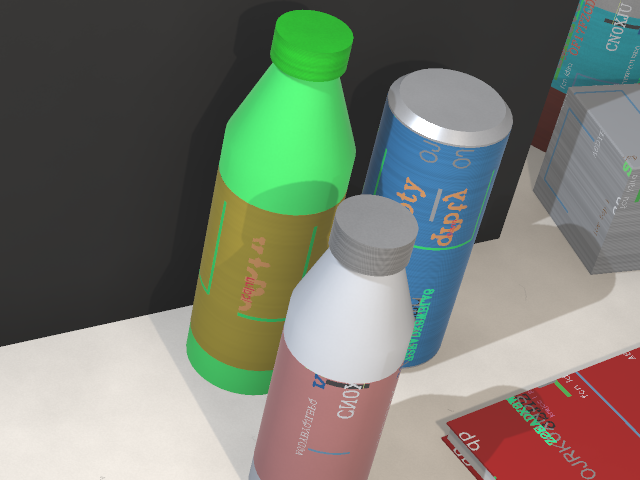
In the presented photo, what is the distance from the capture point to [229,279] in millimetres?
633

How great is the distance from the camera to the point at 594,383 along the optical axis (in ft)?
2.299

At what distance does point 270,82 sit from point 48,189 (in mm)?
103

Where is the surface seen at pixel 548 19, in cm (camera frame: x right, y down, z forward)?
(10.4, -10.0, 69.9)

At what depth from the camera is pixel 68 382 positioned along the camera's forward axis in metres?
0.654

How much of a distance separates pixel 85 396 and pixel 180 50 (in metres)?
0.154

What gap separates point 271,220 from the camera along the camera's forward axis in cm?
60.7

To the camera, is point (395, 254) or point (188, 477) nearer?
point (395, 254)

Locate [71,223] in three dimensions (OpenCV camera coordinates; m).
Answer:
(-0.103, -0.007, 0.636)

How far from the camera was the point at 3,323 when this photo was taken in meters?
0.655

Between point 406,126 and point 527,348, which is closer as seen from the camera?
point 406,126

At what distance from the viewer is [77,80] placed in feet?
1.934

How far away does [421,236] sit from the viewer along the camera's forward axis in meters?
0.644

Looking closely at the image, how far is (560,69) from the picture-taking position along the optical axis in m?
0.828

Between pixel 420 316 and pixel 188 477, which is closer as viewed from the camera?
pixel 188 477

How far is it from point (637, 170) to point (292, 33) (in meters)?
0.232

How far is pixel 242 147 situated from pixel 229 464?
0.441 feet
